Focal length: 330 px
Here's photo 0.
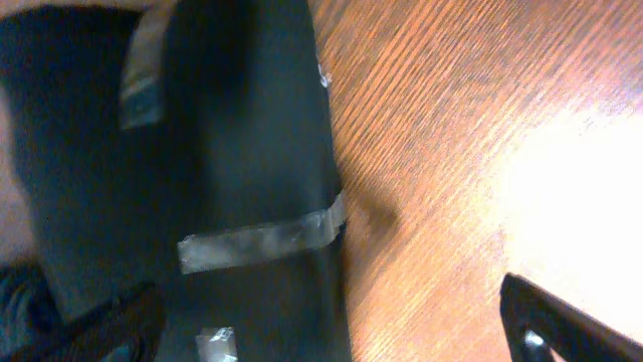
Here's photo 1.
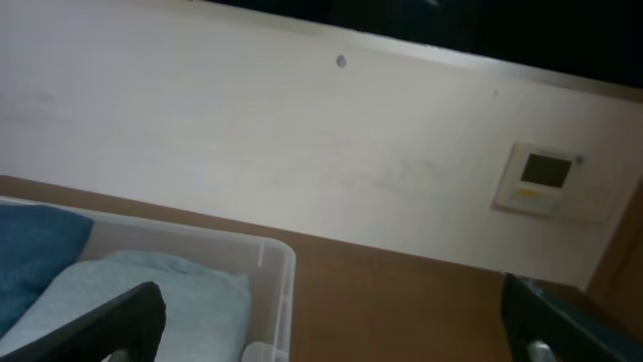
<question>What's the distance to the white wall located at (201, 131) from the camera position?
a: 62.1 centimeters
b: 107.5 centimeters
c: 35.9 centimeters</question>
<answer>a</answer>
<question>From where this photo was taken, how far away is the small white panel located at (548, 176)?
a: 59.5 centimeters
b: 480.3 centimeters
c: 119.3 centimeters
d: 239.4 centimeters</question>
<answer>a</answer>
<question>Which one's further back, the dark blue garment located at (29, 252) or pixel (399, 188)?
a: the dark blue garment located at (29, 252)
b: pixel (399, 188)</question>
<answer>b</answer>
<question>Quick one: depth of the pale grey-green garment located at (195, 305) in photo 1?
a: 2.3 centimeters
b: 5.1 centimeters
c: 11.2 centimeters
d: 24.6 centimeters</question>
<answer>d</answer>
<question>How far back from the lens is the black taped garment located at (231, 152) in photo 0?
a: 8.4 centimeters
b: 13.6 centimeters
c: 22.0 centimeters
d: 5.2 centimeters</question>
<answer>b</answer>
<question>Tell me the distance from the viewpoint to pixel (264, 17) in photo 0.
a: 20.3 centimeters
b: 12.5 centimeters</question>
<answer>b</answer>
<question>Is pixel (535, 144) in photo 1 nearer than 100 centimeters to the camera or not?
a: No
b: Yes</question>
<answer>b</answer>
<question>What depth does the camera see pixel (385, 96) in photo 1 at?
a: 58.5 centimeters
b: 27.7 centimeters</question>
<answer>a</answer>
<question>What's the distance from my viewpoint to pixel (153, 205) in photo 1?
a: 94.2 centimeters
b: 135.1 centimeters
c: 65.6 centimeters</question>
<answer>c</answer>
